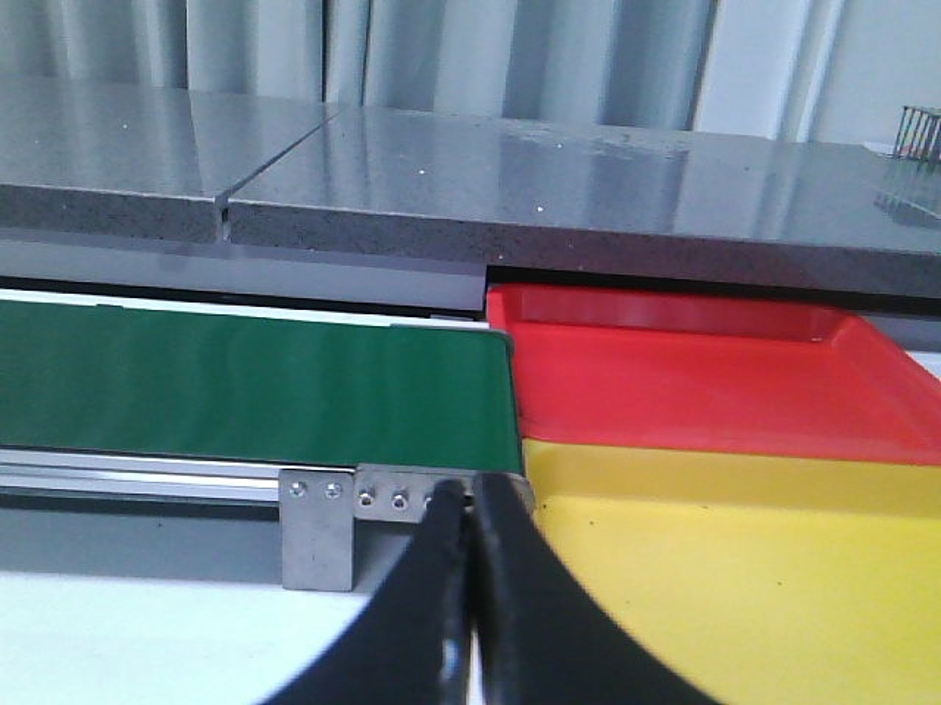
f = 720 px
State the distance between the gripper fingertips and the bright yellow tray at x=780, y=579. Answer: 313 mm.
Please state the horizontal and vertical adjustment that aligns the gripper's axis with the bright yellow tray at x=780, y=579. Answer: Right: 155 mm / down: 176 mm.
